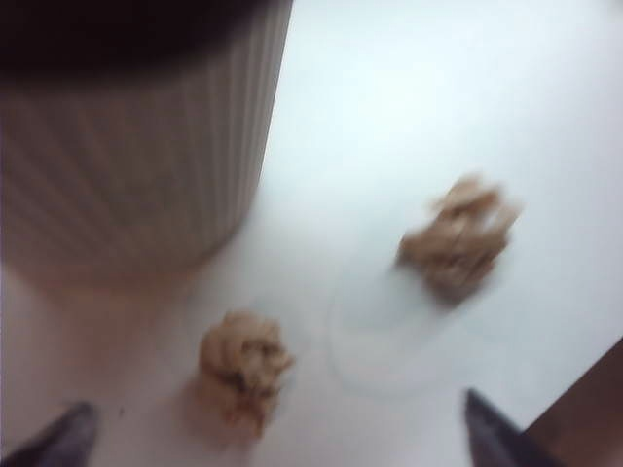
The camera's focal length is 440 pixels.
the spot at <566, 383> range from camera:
11.4 in.
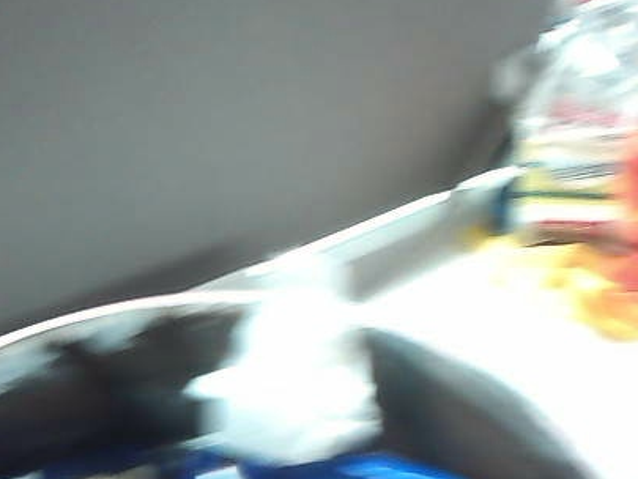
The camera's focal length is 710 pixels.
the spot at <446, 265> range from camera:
30.1 in.
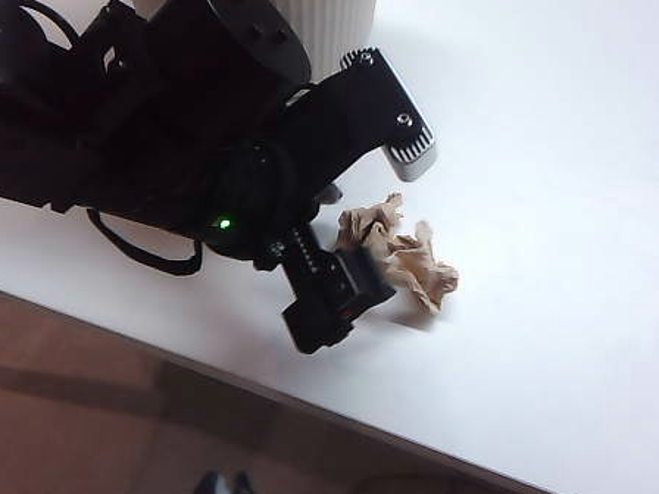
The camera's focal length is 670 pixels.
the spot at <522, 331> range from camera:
17.1 in.
